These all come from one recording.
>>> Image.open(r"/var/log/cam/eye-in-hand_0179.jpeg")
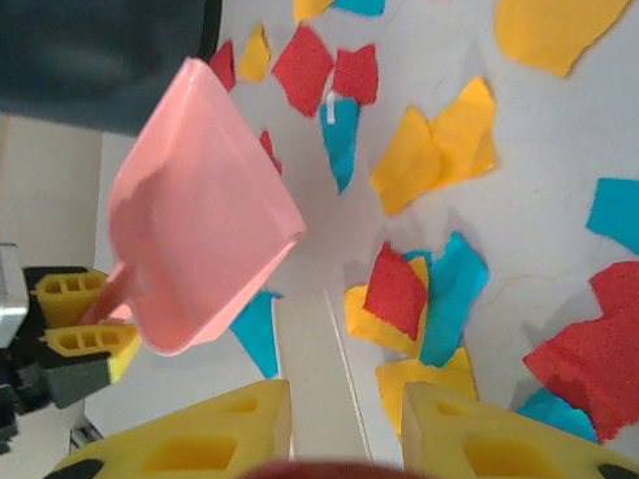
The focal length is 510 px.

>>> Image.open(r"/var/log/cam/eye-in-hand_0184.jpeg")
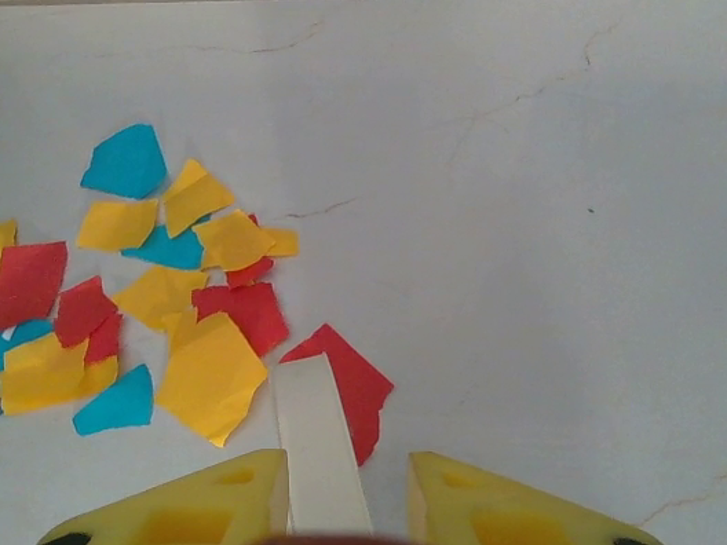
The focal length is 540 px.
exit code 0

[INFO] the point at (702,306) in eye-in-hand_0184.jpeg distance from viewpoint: 31.8 cm.
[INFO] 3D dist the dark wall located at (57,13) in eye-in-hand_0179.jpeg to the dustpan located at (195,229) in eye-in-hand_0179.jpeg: 24.2 cm.
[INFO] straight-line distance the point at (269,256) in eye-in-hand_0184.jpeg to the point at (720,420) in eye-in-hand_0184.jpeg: 27.1 cm.
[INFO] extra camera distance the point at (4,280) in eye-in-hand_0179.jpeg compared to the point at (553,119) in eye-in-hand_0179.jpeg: 3.4 cm.
